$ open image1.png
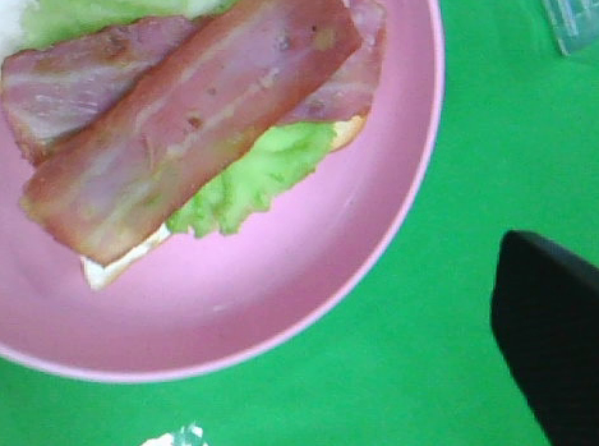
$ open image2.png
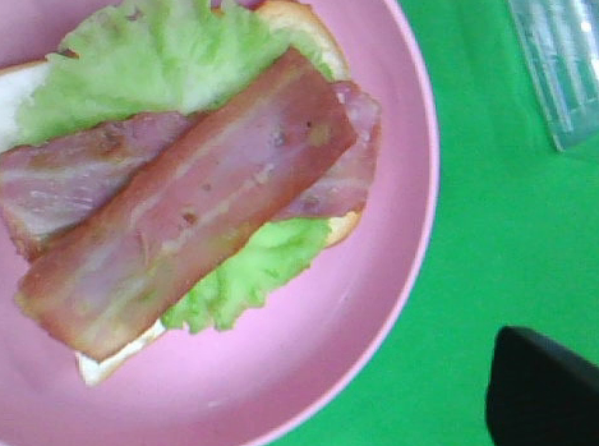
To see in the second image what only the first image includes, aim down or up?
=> down
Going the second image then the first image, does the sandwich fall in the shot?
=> no
